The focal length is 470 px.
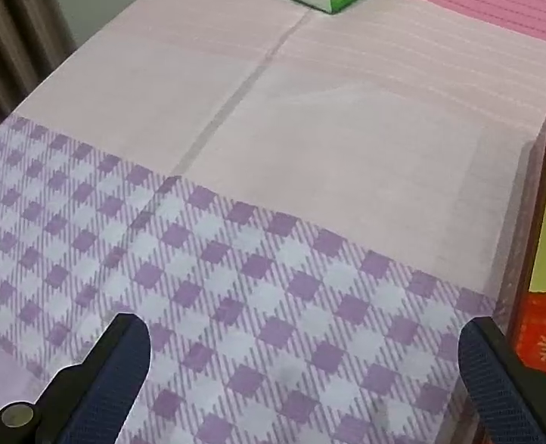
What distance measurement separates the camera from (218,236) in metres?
0.241

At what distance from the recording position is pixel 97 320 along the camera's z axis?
0.221 m

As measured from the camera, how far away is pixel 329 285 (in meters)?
0.220

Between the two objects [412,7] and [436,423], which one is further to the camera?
[412,7]

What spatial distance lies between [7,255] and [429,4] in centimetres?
37.1

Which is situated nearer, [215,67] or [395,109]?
[395,109]

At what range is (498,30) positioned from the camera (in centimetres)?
32.4

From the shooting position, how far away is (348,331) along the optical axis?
0.679 ft

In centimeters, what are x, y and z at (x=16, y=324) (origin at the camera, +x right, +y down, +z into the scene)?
(-14.0, 5.7, 22.3)

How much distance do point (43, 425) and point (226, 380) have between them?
13.5cm

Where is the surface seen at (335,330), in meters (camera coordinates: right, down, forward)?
(0.028, 0.050, 0.207)

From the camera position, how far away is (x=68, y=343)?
8.46 inches

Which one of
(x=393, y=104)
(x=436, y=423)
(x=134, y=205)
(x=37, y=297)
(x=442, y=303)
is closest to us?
(x=436, y=423)

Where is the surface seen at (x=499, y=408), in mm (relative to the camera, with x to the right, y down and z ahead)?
(46, 39, 82)

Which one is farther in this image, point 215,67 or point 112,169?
point 215,67

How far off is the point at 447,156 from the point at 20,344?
261 mm

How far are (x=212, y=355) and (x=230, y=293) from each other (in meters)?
0.033

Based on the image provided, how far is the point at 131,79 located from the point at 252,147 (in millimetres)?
123

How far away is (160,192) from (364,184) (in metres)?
0.114

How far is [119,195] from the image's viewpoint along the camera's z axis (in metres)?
0.264

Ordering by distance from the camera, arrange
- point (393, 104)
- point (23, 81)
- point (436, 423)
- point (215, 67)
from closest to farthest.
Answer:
point (436, 423) → point (393, 104) → point (215, 67) → point (23, 81)

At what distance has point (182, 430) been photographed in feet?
0.617

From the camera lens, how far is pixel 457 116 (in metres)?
0.274
